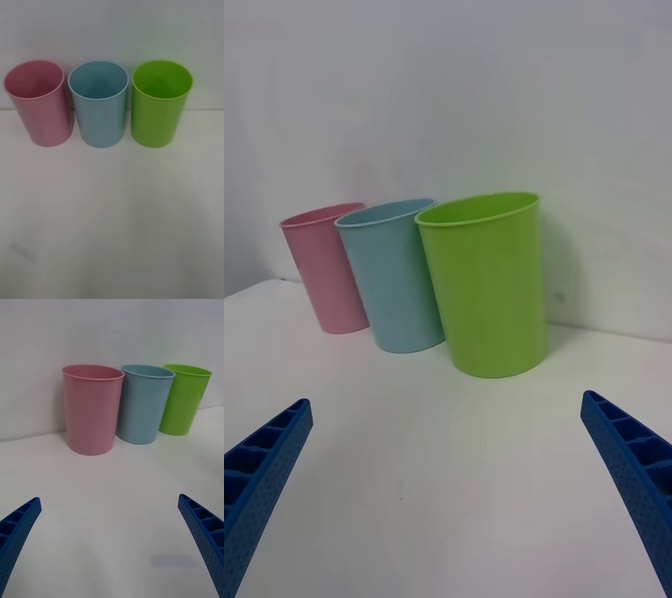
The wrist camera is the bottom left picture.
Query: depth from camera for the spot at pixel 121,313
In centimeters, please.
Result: It's roughly 51.5 centimeters from the lens.
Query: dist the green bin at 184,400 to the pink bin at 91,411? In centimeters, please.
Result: About 33.9 centimeters, straight-line.
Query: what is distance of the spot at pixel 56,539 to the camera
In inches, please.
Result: It's 12.9 inches away.
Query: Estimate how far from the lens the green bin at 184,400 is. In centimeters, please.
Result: Around 61.7 centimeters.
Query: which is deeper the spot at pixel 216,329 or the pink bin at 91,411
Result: I think the spot at pixel 216,329.
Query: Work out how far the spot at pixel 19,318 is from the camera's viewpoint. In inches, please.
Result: Approximately 16.9 inches.
